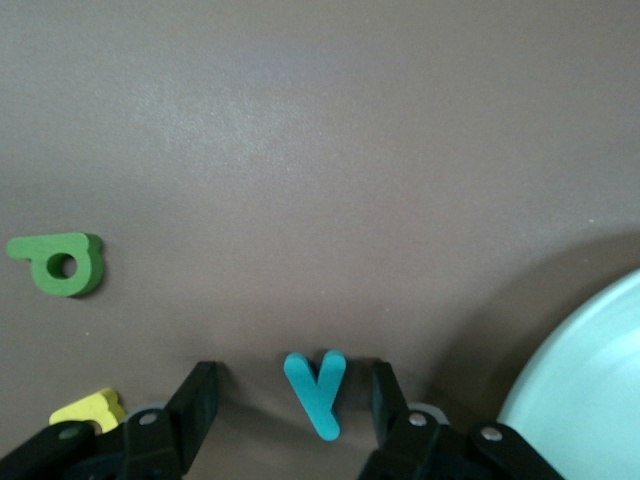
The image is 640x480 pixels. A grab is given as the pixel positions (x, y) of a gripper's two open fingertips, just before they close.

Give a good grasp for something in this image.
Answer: [[56, 207], [68, 322]]

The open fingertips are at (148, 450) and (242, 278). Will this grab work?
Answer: No

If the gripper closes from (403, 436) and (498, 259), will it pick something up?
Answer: No

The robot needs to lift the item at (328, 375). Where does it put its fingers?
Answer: [[287, 438], [360, 335]]

